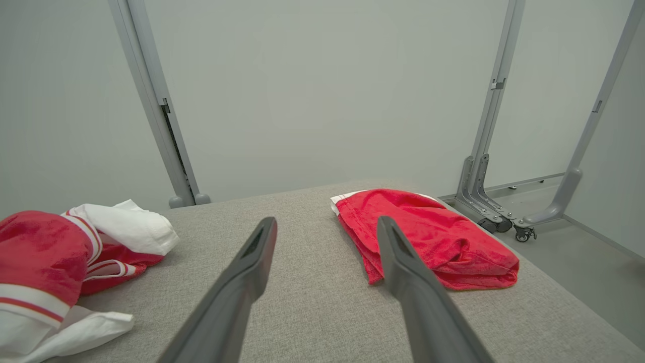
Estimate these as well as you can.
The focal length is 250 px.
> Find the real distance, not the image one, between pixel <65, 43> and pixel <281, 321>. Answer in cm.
Somewhere around 70.8 cm.
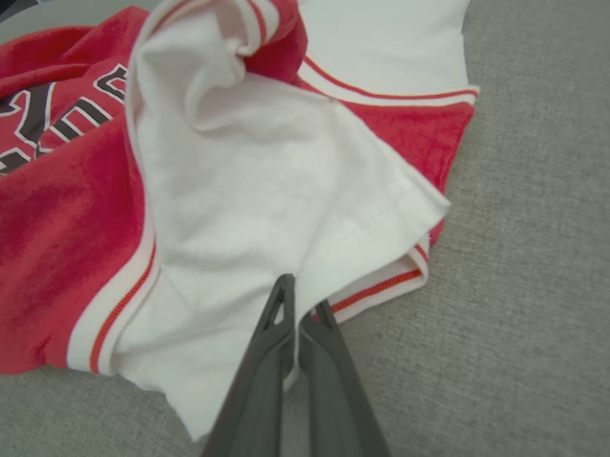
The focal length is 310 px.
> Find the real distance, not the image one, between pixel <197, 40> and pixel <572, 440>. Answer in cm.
Somewhere around 15.4 cm.
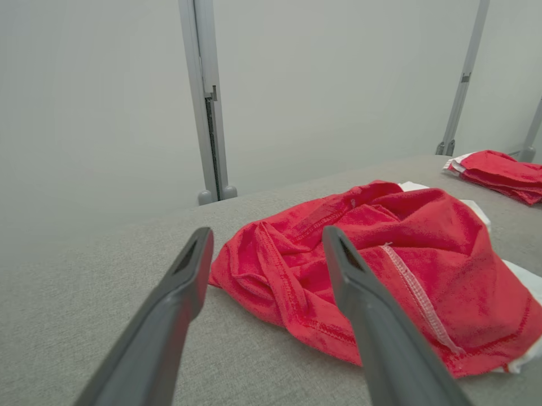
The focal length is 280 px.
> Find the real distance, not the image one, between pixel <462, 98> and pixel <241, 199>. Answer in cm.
Somewhere around 106.7 cm.
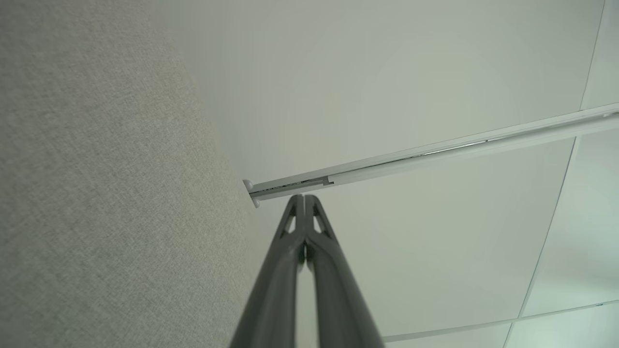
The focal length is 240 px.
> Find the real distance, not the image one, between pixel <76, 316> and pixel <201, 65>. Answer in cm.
Somewhere around 60.2 cm.
